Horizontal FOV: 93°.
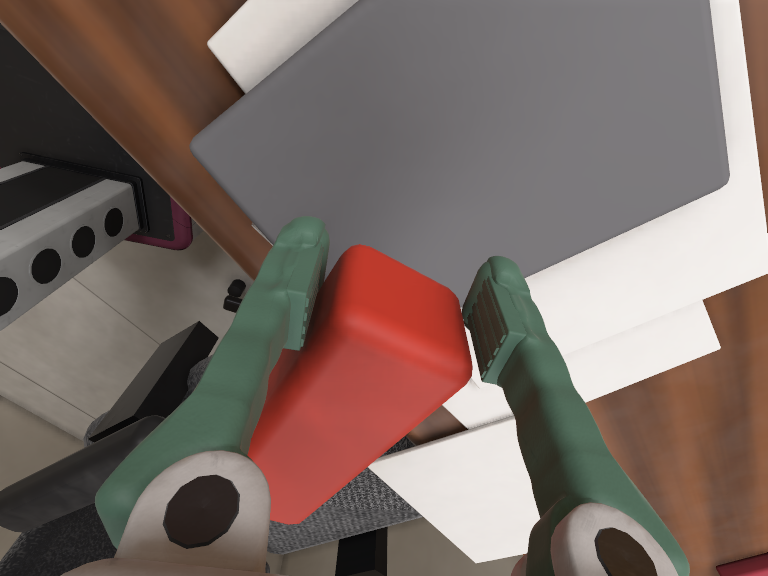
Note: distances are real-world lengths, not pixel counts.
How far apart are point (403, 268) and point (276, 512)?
129mm

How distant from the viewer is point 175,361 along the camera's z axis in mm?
610

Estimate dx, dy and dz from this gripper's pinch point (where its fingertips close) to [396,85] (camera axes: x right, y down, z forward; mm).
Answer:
(0, -83, 23)

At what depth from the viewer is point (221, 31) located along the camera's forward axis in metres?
0.164

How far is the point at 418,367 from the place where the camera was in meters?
0.105

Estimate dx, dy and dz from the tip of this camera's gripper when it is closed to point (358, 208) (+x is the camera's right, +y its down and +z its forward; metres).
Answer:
(-0.019, -0.036, 0.055)

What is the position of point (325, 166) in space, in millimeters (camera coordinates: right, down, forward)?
(-29, -59, 179)

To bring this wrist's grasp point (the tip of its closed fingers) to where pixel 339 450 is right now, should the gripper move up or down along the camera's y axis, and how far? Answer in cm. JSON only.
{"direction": "down", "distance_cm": 6.4}

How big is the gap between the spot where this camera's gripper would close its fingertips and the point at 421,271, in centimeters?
7.7

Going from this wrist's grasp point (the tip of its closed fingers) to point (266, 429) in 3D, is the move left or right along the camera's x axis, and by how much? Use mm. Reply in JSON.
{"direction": "left", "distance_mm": 47}

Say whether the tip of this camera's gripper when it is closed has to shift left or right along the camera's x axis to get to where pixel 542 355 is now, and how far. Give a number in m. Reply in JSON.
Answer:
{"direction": "right", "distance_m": 0.037}

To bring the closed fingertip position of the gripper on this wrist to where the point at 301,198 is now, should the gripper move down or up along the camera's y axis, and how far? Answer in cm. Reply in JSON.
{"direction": "up", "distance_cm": 4.1}

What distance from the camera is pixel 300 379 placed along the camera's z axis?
0.367ft

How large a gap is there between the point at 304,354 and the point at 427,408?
0.042 meters

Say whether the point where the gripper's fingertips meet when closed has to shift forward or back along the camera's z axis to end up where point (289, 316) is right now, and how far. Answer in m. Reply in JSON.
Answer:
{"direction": "back", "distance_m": 0.036}

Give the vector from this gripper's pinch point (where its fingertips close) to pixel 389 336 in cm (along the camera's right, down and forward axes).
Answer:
(-0.4, 1.9, -3.4)

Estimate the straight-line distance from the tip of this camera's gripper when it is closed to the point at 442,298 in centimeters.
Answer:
1.9

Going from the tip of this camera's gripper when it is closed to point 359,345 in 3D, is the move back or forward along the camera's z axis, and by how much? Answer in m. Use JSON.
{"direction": "back", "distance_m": 0.036}

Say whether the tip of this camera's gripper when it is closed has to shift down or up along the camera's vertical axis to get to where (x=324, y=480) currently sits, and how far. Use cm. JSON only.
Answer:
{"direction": "down", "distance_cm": 8.2}
